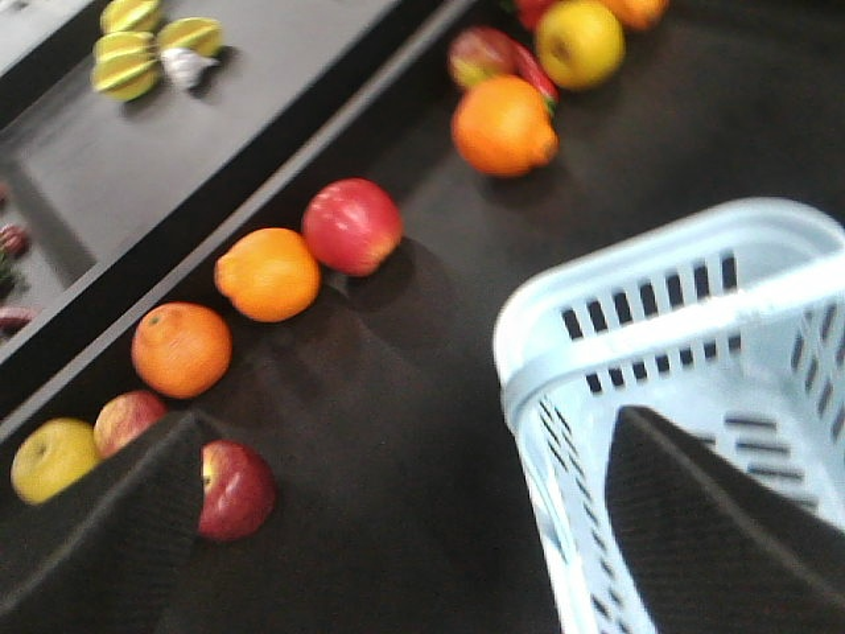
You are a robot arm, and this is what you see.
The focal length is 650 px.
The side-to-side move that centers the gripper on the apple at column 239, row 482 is 12 cm to the left.
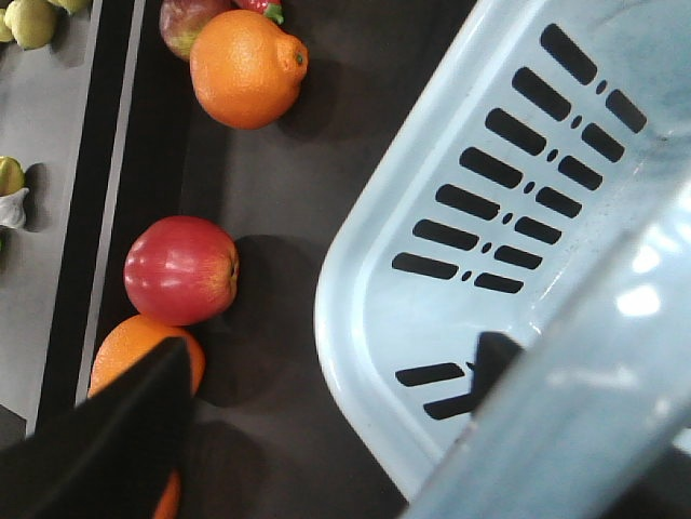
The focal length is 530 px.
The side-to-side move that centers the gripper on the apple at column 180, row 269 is 11 cm to the left.
